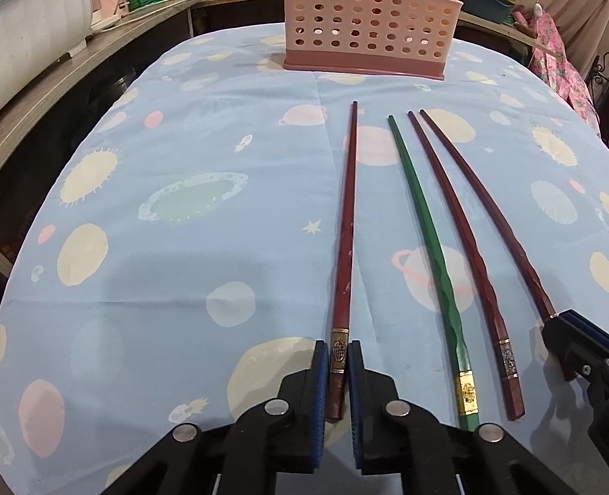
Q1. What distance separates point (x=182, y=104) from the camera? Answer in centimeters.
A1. Around 25.6 centimeters.

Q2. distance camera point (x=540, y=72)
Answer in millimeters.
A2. Around 675 millimeters.

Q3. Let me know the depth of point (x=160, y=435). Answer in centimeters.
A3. Around 10.4 centimeters.

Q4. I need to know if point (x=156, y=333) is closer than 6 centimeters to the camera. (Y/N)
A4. N.

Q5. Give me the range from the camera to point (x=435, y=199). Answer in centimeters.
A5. Around 17.5 centimeters.

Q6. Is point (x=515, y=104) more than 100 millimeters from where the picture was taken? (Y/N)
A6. Y.

